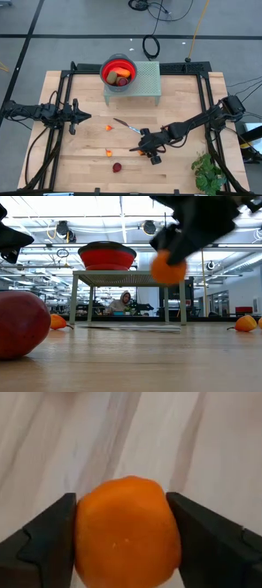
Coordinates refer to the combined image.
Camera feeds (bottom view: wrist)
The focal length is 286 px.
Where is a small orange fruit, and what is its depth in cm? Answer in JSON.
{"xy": [127, 533], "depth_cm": 8.9}
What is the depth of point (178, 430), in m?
0.206
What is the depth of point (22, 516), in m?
0.192
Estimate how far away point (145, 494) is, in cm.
9.2
